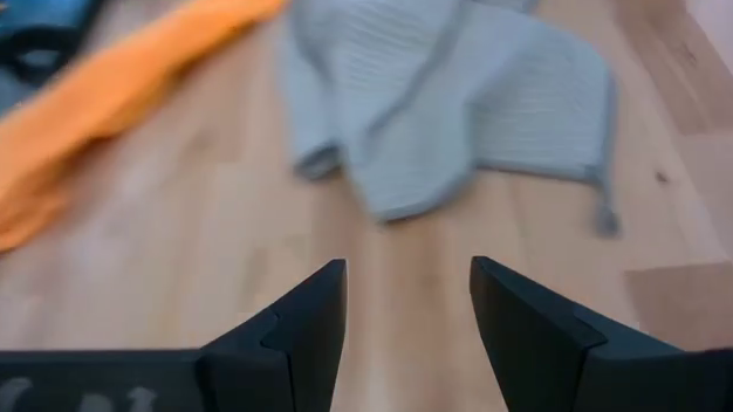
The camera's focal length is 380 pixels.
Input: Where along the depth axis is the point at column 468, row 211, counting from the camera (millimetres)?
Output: I'd estimate 225 millimetres.
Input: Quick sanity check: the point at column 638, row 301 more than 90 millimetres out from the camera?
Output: yes
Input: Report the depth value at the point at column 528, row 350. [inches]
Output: Its depth is about 2.9 inches.
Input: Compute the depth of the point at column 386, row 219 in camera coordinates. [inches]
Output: It's about 9.2 inches away.
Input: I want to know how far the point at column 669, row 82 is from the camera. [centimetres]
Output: About 22.6 centimetres.
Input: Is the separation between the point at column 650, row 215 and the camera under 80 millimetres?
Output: no
